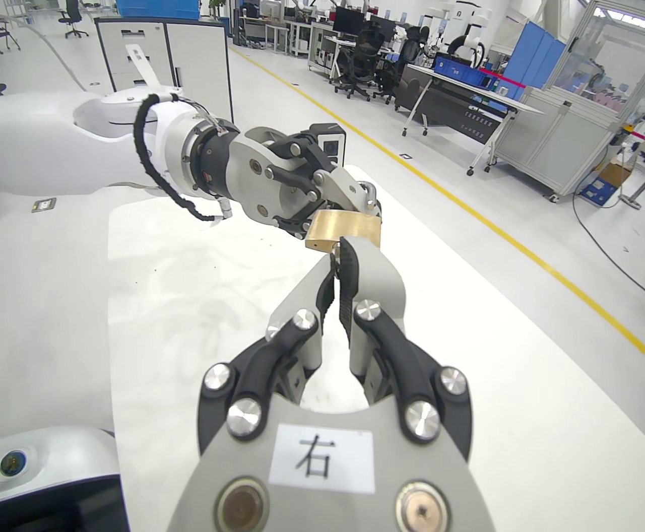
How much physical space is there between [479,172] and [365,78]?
2776 millimetres

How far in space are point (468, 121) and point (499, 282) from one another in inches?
77.51

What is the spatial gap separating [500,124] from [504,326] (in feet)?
8.881

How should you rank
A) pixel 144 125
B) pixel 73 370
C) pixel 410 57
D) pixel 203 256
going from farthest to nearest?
pixel 410 57 → pixel 73 370 → pixel 203 256 → pixel 144 125

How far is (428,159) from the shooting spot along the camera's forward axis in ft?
8.529

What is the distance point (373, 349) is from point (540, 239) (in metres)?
2.474

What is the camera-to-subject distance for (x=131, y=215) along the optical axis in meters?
0.467

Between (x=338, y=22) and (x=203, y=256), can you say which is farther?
(x=338, y=22)

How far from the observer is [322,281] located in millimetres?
104

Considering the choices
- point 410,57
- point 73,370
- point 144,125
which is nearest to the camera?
point 144,125

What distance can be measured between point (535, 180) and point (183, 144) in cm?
366.2

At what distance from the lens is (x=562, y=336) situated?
124.3 centimetres

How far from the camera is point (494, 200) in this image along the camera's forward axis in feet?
7.192

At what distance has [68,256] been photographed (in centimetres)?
124.0

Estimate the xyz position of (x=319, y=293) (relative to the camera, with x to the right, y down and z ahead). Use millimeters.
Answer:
(-2, 16, 99)

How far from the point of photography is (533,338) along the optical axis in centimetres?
37.3

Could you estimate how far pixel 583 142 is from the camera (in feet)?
6.755

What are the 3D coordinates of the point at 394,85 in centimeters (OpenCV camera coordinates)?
(118.5, -285.2, 399.2)

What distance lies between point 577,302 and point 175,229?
2177 millimetres

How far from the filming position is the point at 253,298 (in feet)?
1.215

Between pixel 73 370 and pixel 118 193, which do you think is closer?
pixel 73 370

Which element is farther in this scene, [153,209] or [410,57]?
[410,57]

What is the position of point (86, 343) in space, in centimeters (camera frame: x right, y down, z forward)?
(-105.3, 40.1, 96.9)
